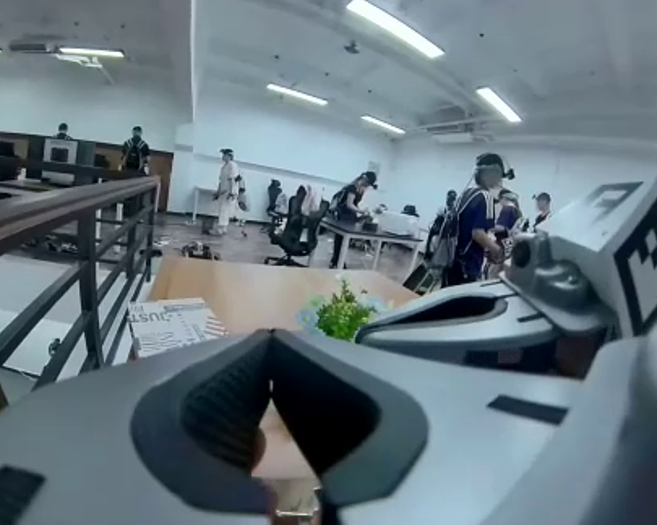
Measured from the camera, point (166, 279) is 2.0 feet away.
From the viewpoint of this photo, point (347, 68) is 11.0 feet away.
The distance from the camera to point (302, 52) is 9.7 feet.
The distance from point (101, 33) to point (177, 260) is 15.5 feet.
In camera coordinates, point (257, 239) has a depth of 13.4 feet.
